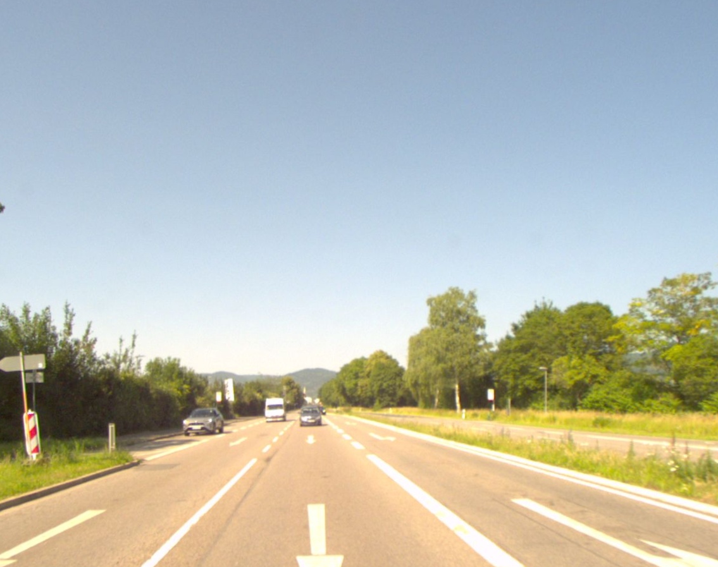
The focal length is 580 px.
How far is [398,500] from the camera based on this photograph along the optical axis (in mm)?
9465

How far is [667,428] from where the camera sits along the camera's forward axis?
32.9 metres

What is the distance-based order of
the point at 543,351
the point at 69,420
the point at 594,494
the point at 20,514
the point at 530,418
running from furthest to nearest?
the point at 543,351, the point at 530,418, the point at 69,420, the point at 594,494, the point at 20,514

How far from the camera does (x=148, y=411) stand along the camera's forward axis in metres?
36.4

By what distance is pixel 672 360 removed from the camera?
53063 mm

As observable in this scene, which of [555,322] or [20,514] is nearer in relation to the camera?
[20,514]

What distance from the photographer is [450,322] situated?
82.1 metres

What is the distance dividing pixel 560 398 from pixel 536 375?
7.86 metres

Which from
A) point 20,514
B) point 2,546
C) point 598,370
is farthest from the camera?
point 598,370

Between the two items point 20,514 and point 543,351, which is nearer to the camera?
point 20,514

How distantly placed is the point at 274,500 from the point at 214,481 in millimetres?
3215

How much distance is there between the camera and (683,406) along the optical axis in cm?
5005

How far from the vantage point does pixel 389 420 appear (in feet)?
138

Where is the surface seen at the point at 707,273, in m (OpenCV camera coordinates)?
(29.22, -0.20, 53.41)

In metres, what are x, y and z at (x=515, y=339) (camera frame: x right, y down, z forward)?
(19.78, 7.60, 76.40)

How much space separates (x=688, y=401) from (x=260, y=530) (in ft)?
172

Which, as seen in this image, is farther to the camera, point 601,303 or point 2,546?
point 601,303

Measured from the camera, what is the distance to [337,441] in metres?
24.6

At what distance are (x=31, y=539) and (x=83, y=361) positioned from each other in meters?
23.9

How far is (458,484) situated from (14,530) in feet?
26.2

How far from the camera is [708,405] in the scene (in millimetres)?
43976

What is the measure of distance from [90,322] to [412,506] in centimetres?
2352

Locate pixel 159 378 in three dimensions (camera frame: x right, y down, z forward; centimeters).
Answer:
(-1427, 676, 3939)
